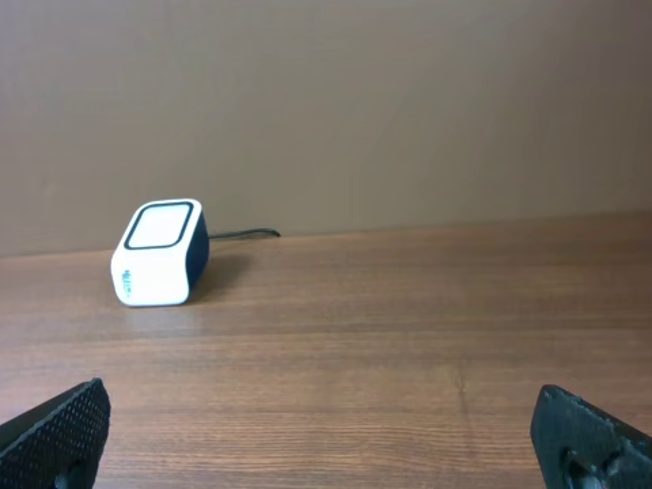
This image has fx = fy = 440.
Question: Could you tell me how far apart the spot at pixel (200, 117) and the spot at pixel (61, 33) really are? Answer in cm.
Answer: about 19.4 cm

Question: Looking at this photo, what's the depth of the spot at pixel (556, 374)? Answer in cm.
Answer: about 35.0 cm

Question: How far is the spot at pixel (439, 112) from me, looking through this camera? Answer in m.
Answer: about 0.563 m

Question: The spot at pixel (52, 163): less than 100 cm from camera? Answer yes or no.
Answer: yes

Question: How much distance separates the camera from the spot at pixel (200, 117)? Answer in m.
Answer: about 0.582 m

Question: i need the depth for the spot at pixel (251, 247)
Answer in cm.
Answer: about 62.4 cm

